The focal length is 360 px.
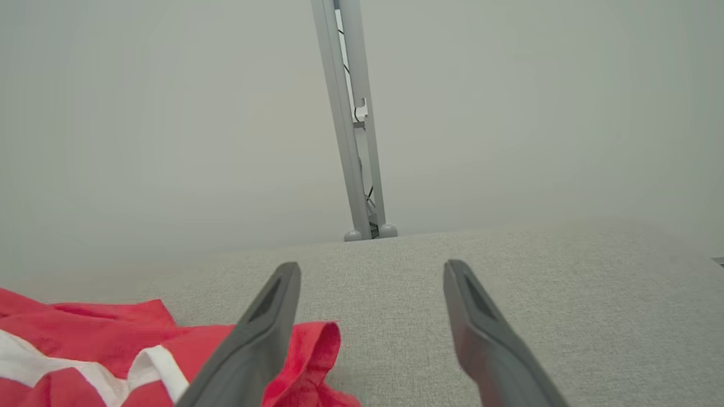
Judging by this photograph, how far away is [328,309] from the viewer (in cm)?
33.1

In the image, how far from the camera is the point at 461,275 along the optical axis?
0.313 feet

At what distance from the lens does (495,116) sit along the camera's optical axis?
673 millimetres

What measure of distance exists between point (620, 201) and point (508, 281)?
1.805ft

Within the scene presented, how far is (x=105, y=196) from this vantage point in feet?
2.472

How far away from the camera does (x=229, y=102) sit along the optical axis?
26.81 inches

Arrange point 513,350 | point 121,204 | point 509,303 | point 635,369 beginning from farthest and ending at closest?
1. point 121,204
2. point 509,303
3. point 635,369
4. point 513,350

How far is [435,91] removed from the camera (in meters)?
0.666

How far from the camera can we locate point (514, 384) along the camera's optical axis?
2.55 inches

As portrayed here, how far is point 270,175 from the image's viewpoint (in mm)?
733

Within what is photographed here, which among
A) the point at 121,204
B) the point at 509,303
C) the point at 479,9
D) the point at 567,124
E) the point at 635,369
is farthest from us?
the point at 121,204

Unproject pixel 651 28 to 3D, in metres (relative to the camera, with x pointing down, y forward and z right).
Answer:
(-0.292, 0.599, 0.481)

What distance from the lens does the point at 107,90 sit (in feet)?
2.216

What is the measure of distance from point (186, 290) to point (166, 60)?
45.5 centimetres

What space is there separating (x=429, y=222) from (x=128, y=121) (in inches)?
24.64

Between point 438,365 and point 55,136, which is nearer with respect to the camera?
point 438,365

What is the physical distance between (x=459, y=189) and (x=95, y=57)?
28.10 inches

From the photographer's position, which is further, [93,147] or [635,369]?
[93,147]

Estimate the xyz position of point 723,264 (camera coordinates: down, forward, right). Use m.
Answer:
(0.136, 0.755, 0.817)

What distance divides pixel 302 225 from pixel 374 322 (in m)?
0.492

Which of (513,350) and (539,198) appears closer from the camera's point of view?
(513,350)

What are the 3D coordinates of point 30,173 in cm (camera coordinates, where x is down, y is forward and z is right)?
(-6.3, 73.4, -68.1)

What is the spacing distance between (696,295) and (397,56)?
21.24 inches
